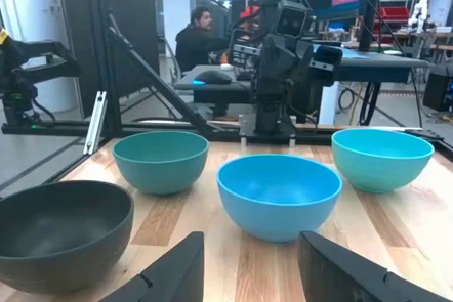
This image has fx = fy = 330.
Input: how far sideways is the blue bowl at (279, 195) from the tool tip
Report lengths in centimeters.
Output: Right by 7.5 centimeters
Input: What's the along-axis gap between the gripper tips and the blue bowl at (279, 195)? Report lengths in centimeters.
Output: 34.7 centimeters
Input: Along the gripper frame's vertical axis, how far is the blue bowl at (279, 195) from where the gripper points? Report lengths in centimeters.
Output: Down by 12.4 centimeters
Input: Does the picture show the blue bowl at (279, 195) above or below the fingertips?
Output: Above
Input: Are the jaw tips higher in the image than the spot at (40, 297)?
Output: Yes
